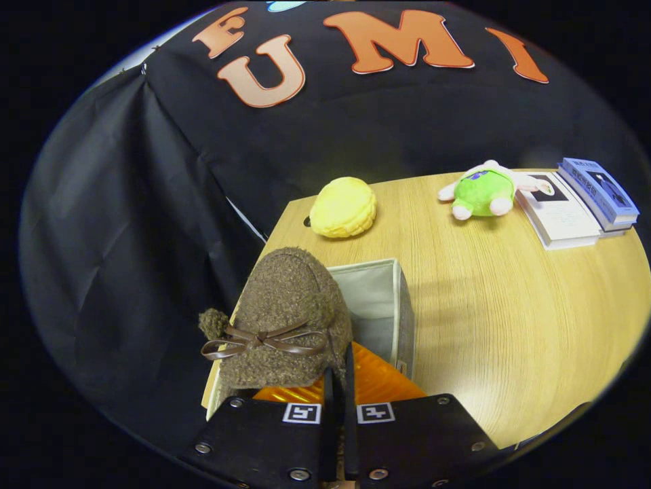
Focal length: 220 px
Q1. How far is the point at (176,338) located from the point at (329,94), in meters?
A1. 1.112 m.

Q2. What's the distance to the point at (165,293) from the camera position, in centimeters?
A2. 66.5 cm.

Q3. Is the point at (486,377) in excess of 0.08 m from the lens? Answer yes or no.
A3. Yes.

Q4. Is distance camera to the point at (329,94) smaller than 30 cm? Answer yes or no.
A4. No.

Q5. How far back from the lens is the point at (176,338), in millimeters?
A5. 645 mm.

